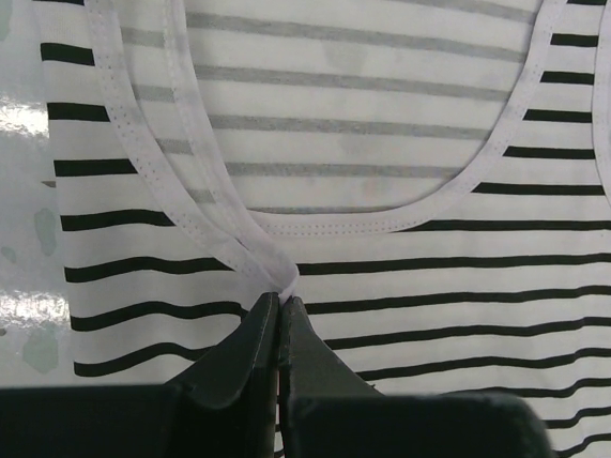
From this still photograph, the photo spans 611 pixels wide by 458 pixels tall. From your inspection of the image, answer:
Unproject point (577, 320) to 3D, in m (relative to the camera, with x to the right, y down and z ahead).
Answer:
(0.155, 0.052, 0.234)

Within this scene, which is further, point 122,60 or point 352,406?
point 122,60

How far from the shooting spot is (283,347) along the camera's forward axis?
98mm

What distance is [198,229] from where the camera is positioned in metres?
0.17

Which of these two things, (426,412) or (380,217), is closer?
(426,412)

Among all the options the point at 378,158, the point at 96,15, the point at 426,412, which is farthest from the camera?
the point at 378,158

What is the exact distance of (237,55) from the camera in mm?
162

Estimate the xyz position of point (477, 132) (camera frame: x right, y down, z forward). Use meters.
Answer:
(0.081, -0.045, 0.195)

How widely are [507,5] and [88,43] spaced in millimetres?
177

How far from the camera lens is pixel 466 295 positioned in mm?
212

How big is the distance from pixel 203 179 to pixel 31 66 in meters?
0.07

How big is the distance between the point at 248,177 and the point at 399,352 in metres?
0.12

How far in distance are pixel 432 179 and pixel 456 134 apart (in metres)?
0.02

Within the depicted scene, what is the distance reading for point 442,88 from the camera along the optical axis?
18.6cm

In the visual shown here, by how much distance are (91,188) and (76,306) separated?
0.155 feet

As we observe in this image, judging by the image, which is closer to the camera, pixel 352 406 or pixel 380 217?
pixel 352 406

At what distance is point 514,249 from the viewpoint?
21.4 centimetres

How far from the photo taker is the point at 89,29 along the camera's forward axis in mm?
148

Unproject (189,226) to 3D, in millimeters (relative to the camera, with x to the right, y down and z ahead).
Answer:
(-47, -1, 170)

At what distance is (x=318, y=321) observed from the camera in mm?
192

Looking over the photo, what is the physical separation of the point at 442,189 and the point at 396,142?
0.03 metres

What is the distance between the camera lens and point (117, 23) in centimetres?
15.0

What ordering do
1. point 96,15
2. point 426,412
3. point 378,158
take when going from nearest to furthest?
1. point 426,412
2. point 96,15
3. point 378,158
